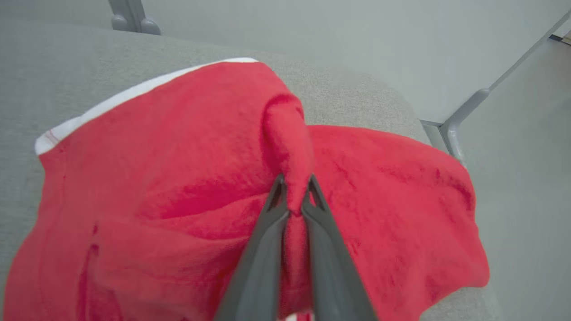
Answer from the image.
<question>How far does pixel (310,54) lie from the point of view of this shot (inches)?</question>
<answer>23.3 inches</answer>
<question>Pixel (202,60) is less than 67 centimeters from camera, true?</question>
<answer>yes</answer>
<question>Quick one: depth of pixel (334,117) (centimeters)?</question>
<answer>26.5 centimeters</answer>
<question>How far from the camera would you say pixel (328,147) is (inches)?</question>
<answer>7.9 inches</answer>
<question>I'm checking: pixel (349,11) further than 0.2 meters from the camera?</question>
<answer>yes</answer>
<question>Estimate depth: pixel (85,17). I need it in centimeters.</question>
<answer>50.4 centimeters</answer>
